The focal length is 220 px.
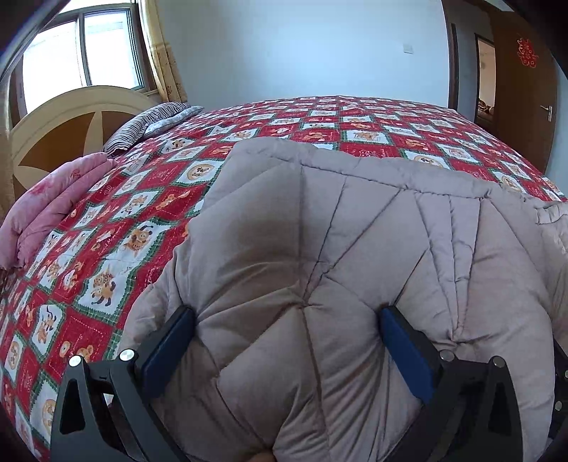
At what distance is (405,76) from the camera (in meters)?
1.29

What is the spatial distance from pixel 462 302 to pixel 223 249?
0.13 meters

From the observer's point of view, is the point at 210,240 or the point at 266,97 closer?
the point at 210,240

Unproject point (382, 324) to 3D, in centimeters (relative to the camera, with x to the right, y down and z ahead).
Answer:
(4.5, 3.7, 9.1)

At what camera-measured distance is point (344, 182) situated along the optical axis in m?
0.12

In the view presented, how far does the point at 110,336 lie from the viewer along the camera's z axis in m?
0.14

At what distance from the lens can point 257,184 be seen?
0.12 m

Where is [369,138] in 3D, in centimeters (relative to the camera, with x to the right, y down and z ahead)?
(15.0, -19.2, 34.1)

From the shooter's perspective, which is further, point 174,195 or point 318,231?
point 174,195

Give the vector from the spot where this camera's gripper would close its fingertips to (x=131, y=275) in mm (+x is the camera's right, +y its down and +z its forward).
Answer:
(-163, -3, 57)

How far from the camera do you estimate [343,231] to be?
111 mm

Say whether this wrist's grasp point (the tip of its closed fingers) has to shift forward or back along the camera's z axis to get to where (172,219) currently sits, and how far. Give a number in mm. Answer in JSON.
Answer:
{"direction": "forward", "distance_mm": 124}

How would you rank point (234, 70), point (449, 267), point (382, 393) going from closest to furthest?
point (382, 393), point (449, 267), point (234, 70)

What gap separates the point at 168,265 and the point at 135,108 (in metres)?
1.61

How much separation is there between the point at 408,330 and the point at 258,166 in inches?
4.55

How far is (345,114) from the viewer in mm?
541

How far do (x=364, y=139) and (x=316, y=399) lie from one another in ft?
1.28

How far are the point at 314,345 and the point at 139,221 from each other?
291mm

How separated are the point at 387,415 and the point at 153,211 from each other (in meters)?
0.34

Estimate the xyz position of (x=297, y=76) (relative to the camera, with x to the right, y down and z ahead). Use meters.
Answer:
(0.097, -1.495, 1.526)

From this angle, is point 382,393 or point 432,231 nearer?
point 382,393

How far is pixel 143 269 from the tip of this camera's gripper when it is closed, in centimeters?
16.1

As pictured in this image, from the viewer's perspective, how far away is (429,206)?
108mm

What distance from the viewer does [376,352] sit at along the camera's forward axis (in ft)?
0.28

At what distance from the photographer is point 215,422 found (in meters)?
0.07

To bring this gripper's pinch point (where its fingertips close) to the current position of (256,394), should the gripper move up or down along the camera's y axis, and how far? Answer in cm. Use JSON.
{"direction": "down", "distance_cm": 2.5}

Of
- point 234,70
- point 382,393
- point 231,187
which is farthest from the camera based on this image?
point 234,70
